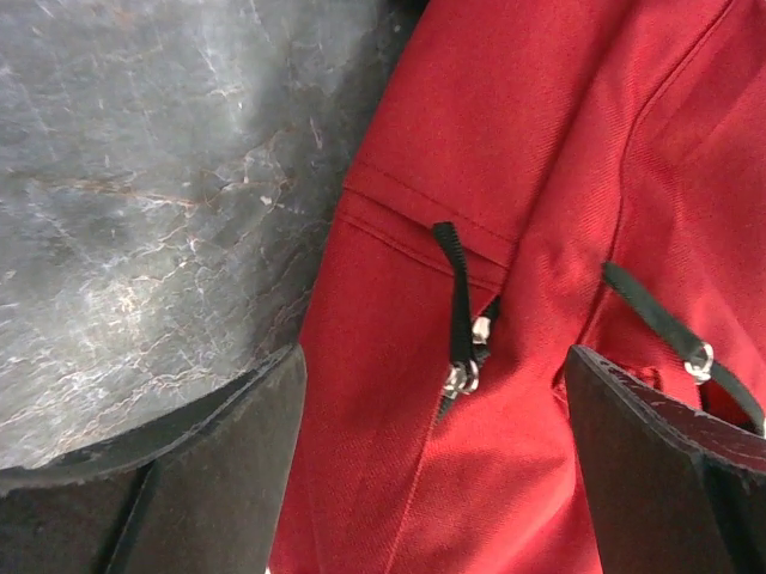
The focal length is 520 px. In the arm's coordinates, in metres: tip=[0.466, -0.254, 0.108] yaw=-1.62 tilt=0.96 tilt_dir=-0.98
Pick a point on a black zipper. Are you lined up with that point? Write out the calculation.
Black zipper: pixel (706, 370)
Spot straight below the gripper: (305, 298)
Gap right in the picture ≈ 0.083 m
Gap up in the picture ≈ -0.022 m
Picture right, in the arm's axes = (cos(yaw), sin(yaw)) = (cos(-1.62), sin(-1.62)) = (-0.049, -0.999)
Picture up, in the arm's axes = (-sin(yaw), cos(yaw)) = (0.999, -0.049)
Move = gap right · picture right + gap up · picture up = 0.083 · (-0.049, -0.999) + (-0.022) · (0.999, -0.049) = (-0.026, -0.082) m
New position = tip + move = (0.466, -0.254) + (-0.026, -0.082) = (0.440, -0.336) m
Length of the move = √((-0.026)² + (-0.082)²) = 0.086 m
Lined up (within 0.02 m)? 0.086 ≥ 0.02, so no
